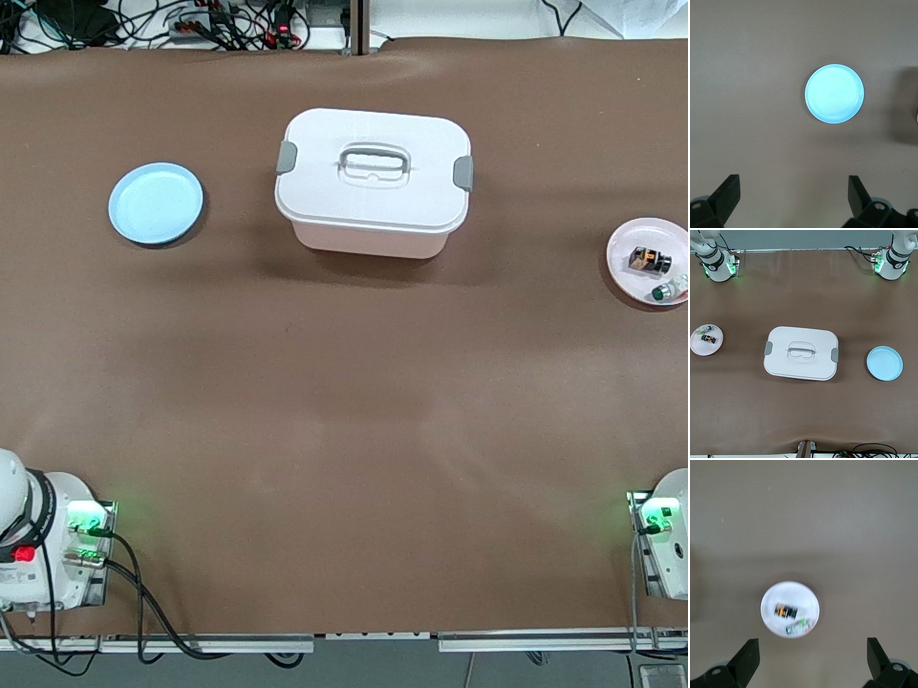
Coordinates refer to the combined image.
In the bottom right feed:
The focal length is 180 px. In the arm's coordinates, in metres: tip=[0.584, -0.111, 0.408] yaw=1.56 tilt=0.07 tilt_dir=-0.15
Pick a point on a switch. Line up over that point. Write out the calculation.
Switch: pixel (785, 610)
Where the gripper would land: (821, 569)
Offset right in the picture ≈ -0.113 m
Offset up in the picture ≈ -0.121 m
Picture right, in the arm's axes = (cos(yaw), sin(yaw)) = (cos(1.56), sin(1.56)) = (0.011, 1.000)
Picture up, in the arm's axes = (-sin(yaw), cos(yaw)) = (-1.000, 0.011)
Move = offset right * picture right + offset up * picture up = -0.113 * (0.011, 1.000) + (-0.121) * (-1.000, 0.011) = (0.120, -0.114) m
Goal = tip + move = (0.584, -0.111) + (0.120, -0.114) = (0.704, -0.225) m
Length of the move = sqrt(0.120^2 + (-0.114)^2) = 0.166 m
Lined up before moving (within 0.02 m)? 0.166 >= 0.02, so no
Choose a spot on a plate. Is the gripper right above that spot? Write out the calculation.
Plate: pixel (769, 598)
Where the gripper would land: (821, 569)
Offset right in the picture ≈ -0.167 m
Offset up in the picture ≈ -0.088 m
Picture right, in the arm's axes = (cos(yaw), sin(yaw)) = (cos(1.56), sin(1.56)) = (0.011, 1.000)
Picture up, in the arm's axes = (-sin(yaw), cos(yaw)) = (-1.000, 0.011)
Move = offset right * picture right + offset up * picture up = -0.167 * (0.011, 1.000) + (-0.088) * (-1.000, 0.011) = (0.086, -0.168) m
Goal = tip + move = (0.584, -0.111) + (0.086, -0.168) = (0.670, -0.279) m
Length of the move = sqrt(0.086^2 + (-0.168)^2) = 0.189 m
Lined up (within 0.02 m)? 0.189 >= 0.02, so no
